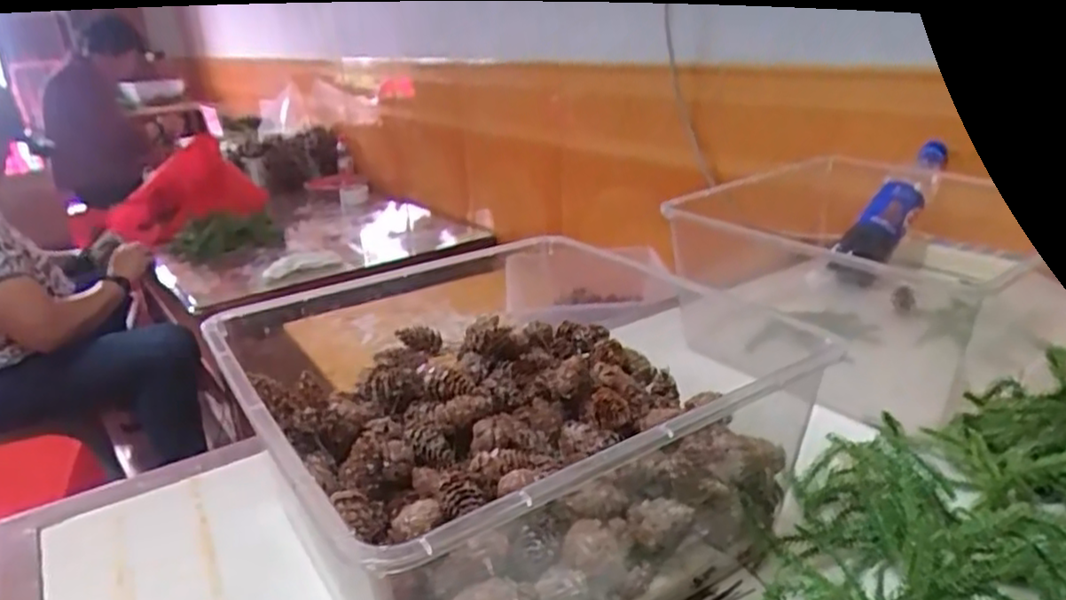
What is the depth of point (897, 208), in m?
0.844
